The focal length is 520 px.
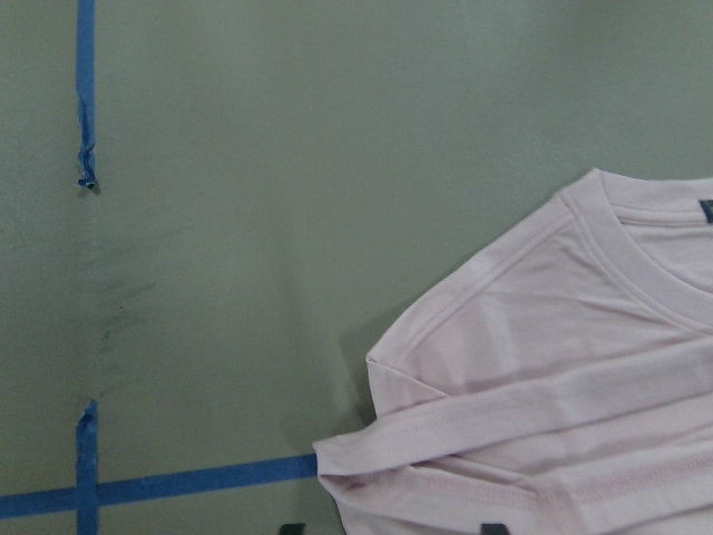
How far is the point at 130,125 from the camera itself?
0.298 m

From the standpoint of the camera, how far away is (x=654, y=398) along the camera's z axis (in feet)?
0.856

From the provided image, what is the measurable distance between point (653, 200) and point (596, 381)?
0.109 meters

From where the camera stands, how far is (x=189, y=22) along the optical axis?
0.316 metres

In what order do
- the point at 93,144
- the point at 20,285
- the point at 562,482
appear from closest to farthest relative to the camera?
the point at 562,482 → the point at 20,285 → the point at 93,144

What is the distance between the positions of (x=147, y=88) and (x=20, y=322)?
0.148m

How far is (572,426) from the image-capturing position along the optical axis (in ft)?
0.842

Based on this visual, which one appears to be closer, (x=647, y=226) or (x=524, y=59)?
(x=647, y=226)

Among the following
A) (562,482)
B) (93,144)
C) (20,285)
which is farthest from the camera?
(93,144)

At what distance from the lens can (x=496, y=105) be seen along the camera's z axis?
30.3cm

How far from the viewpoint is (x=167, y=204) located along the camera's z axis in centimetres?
28.5

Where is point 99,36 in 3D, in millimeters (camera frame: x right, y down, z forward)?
(-156, -142, 313)

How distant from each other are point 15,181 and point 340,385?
213 mm

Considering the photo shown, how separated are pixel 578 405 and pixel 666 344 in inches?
2.29

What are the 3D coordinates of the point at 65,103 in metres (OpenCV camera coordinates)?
(-0.170, -0.098, 0.301)

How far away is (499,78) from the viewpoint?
1.007ft

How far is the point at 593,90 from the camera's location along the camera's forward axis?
30.6cm

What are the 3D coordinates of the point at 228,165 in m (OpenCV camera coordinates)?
(-0.072, -0.059, 0.292)

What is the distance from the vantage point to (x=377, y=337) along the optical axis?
0.267m

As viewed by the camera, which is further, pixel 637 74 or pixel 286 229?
pixel 637 74

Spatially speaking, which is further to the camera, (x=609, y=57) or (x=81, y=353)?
(x=609, y=57)

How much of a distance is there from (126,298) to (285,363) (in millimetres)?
91

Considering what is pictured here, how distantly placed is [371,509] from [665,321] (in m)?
0.180
